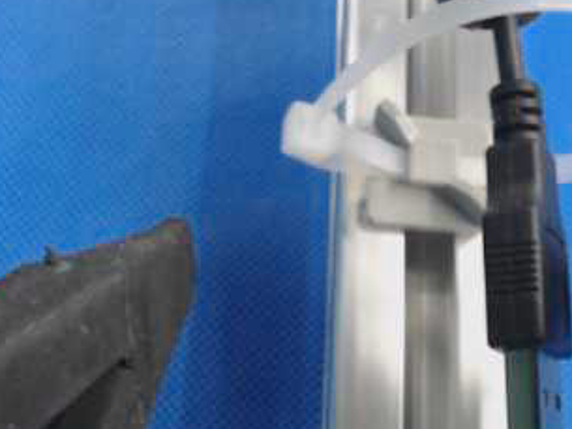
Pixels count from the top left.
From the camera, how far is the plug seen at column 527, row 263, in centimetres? 12.5
